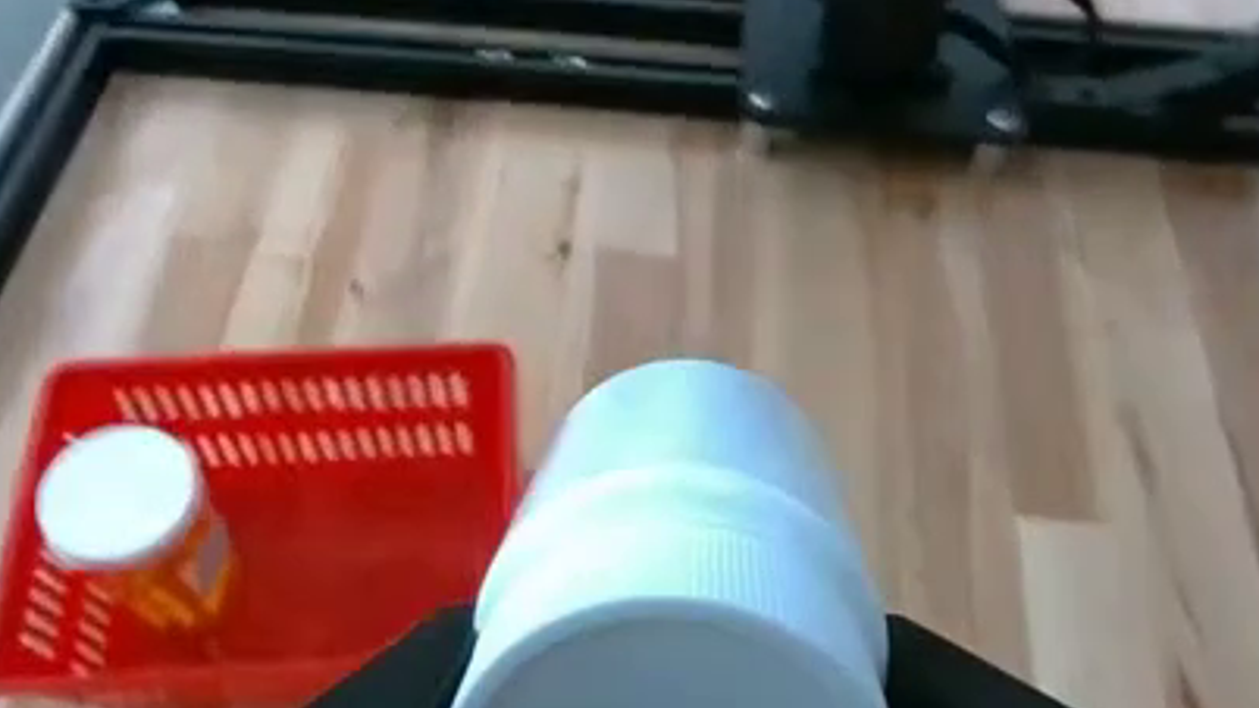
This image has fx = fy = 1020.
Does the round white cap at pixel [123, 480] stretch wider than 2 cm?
Yep.

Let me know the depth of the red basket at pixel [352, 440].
35.9 cm.

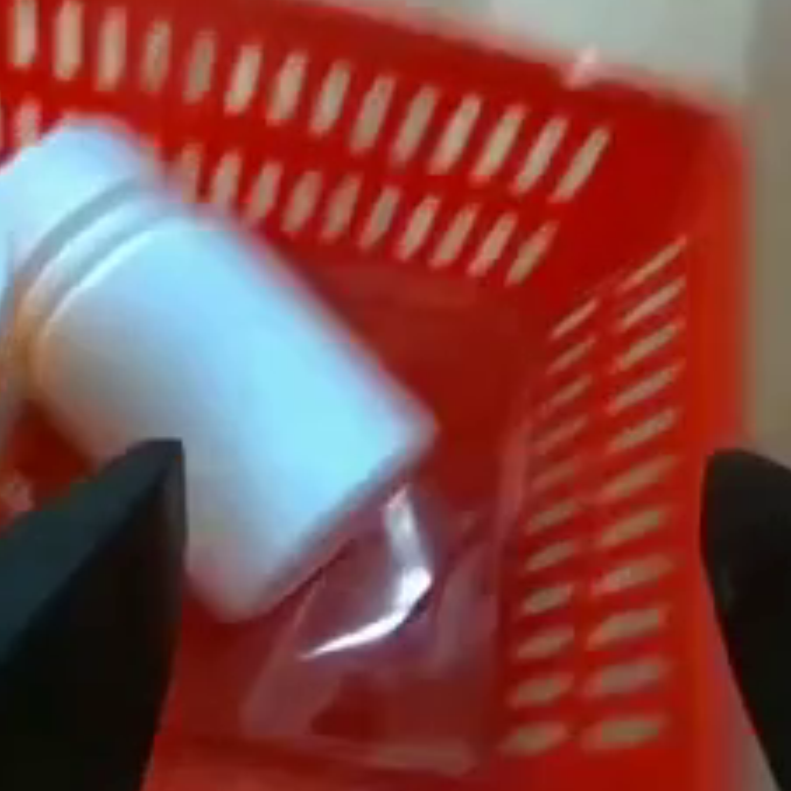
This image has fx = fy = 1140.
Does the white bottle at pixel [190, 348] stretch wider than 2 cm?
Yep.

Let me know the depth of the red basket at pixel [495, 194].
19.0 cm.

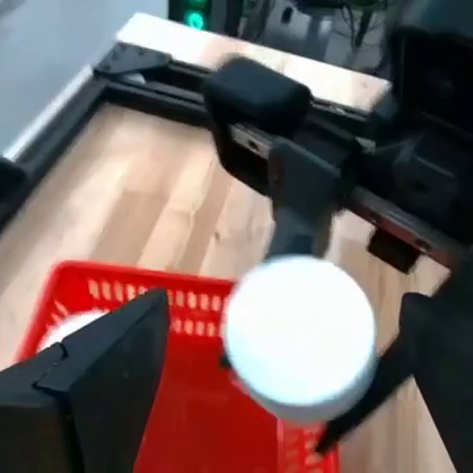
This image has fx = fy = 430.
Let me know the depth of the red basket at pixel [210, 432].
24.0 cm.

